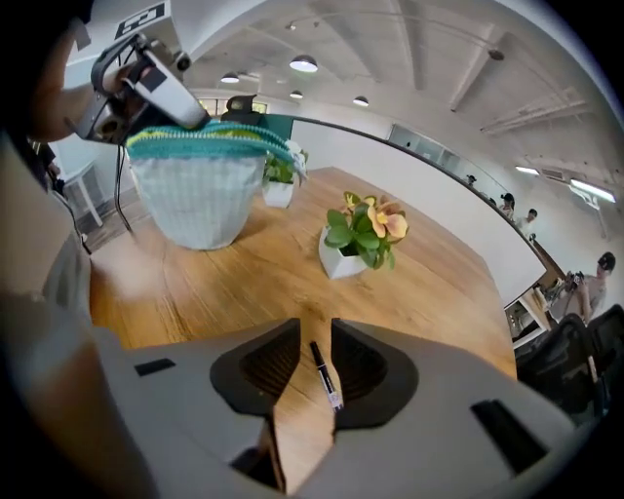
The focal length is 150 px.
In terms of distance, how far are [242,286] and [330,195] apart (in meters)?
0.387

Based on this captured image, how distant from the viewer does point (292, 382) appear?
0.400 feet

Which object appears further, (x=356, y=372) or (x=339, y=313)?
(x=339, y=313)

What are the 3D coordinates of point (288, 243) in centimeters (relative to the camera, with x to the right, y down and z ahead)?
(-5.2, -0.8, 26.7)

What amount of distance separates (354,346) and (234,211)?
17.5 cm

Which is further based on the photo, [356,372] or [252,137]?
[252,137]

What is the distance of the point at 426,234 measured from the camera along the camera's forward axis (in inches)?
18.18

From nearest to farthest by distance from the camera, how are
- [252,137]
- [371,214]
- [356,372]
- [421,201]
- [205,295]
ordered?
[356,372]
[252,137]
[371,214]
[205,295]
[421,201]

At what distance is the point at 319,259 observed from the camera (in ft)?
0.838

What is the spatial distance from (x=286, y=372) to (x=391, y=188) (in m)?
0.802

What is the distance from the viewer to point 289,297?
7.60 inches

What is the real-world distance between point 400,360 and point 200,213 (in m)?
0.206

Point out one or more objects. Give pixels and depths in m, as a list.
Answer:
- bench (429, 283): 0.281 m
- pouch (200, 200): 0.122 m
- pen (325, 375): 0.129 m

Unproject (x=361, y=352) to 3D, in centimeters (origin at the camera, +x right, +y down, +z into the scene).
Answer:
(2.5, 6.0, 7.2)

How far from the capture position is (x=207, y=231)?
166 mm

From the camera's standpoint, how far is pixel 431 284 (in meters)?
0.281

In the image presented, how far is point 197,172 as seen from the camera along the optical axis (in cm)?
9.7

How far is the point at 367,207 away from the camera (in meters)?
0.161
